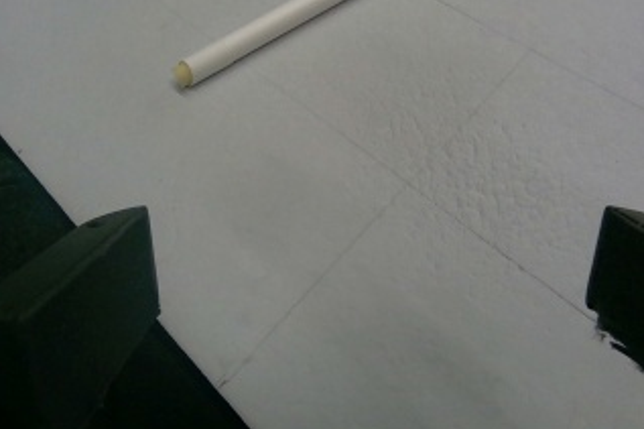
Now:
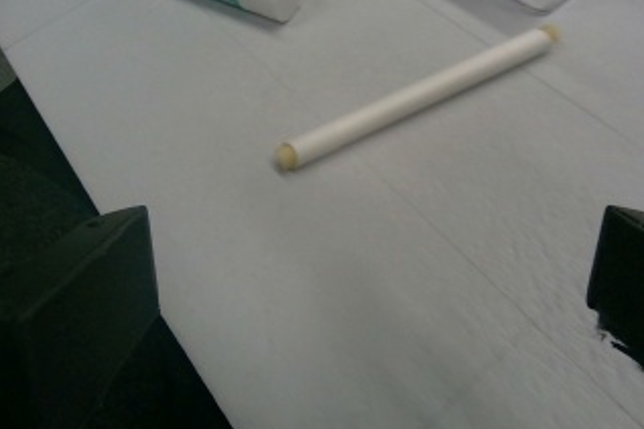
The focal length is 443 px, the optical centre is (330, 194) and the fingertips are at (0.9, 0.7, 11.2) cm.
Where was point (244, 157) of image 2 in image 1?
[144, 82]
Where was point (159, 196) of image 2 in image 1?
[65, 124]
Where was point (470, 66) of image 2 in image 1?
out of view
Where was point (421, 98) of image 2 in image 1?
[302, 10]
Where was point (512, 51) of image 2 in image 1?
out of view
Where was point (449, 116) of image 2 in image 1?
[331, 25]
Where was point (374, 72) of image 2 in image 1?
out of view
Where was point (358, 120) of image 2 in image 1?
[245, 34]
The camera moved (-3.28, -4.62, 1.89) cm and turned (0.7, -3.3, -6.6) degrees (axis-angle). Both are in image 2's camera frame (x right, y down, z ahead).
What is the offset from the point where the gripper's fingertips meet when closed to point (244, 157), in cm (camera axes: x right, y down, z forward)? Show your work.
In image 1: (144, 82)
Lens distortion: small
Without the rotation = (144, 82) rotated by (-0.7, 3.3, 6.6) degrees = (187, 71)
Shift in y = 71 − 157 = -86 px
Pixels from centre = 71 − 194 = -123 px
Depth = (focal length × move down − pixels from centre × move ahead) ÷ shift = (443 × (-4.62) − (-123) × 1.89) ÷ (-86) = (-2046.66 − (-232.47)) ÷ (-86) = -1814.19 ÷ (-86) = 21.1 cm
Right of the camera = (x − centre x) × depth ÷ focal length = (244 − 330) × 21.1 ÷ 443 = -4.1 cm
Down from the camera = (y − centre y) × depth ÷ focal length = (157 − 194) × 21.1 ÷ 443 = -1.8 cm
From the fingertips = (right, down, depth) − fingertips = (-4.1, -1.8, 21.1) − (0.9, 0.7, 11.2) = (-5.0, -2.5, 9.9) cm
If I closed now, would that point be between the fingertips? no
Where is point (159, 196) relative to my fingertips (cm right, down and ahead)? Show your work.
In image 1: (65, 124)
Lens distortion: small
Without the rotation = (65, 124) rotated by (-0.7, 3.3, 6.6) degrees = (108, 104)
Shift in y = 104 − 196 = -92 px
Pixels from centre = 104 − 194 = -90 px
Depth = (focal length × move down − pixels from centre × move ahead) ÷ shift = (443 × (-4.62) − (-90) × 1.89) ÷ (-92) = (-2046.66 − (-170.1)) ÷ (-92) = -1876.56 ÷ (-92) = 20.4 cm
Right of the camera = (x − centre x) × depth ÷ focal length = (159 − 330) × 20.4 ÷ 443 = -7.9 cm
Down from the camera = (y − centre y) × depth ÷ focal length = (196 − 194) × 20.4 ÷ 443 = 0.1 cm
From the fingertips = (right, down, depth) − fingertips = (-7.9, 0.1, 20.4) − (0.9, 0.7, 11.2) = (-8.8, -0.6, 9.2) cm
If I closed now, would that point be between the fingertips? no
